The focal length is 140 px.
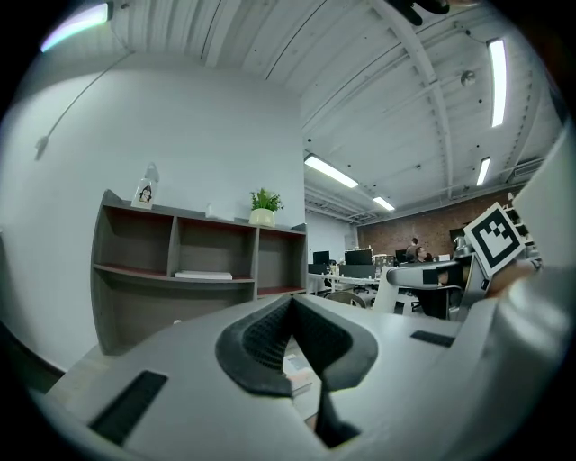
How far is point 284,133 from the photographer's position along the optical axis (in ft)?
2.885

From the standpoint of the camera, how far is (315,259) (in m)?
3.502

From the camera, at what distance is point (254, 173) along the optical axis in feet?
2.282

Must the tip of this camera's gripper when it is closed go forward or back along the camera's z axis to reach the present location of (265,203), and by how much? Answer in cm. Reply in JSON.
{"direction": "forward", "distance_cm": 45.4}

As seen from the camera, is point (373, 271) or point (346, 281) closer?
point (373, 271)

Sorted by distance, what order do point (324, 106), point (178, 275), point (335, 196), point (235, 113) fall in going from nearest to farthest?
1. point (178, 275)
2. point (235, 113)
3. point (324, 106)
4. point (335, 196)

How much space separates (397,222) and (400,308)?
11.157 feet

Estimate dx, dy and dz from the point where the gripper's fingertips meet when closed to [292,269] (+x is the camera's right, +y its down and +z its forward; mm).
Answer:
(13, 156, 594)

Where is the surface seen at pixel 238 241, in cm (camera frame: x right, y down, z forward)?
(-22.2, 5.1, 59.1)

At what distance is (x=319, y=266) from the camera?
3.221 m

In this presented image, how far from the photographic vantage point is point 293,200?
2.664 ft

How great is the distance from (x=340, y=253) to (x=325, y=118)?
4.221 meters

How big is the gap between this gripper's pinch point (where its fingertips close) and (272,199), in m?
0.506

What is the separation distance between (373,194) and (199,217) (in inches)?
155.11

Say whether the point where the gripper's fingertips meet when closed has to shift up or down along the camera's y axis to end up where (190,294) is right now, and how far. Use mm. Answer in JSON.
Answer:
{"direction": "down", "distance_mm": 206}

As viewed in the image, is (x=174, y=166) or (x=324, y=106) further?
(x=324, y=106)

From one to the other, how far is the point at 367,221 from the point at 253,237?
543.7cm

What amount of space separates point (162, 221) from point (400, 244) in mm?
5515

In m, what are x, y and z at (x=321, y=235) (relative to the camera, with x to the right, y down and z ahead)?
(1.106, 0.166, 4.362)

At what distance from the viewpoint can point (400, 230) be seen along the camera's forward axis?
3.898 meters

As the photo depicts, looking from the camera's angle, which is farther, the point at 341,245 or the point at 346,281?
the point at 341,245

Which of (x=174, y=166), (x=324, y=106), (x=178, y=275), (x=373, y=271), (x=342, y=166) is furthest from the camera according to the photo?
(x=342, y=166)

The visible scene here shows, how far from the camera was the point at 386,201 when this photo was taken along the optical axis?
116.10 inches

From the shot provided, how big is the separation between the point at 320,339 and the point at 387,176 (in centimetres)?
345.8

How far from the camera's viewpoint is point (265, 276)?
2.062 ft

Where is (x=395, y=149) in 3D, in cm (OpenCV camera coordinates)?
(179.2, -136.0, 170.5)

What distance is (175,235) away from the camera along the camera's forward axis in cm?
37.5
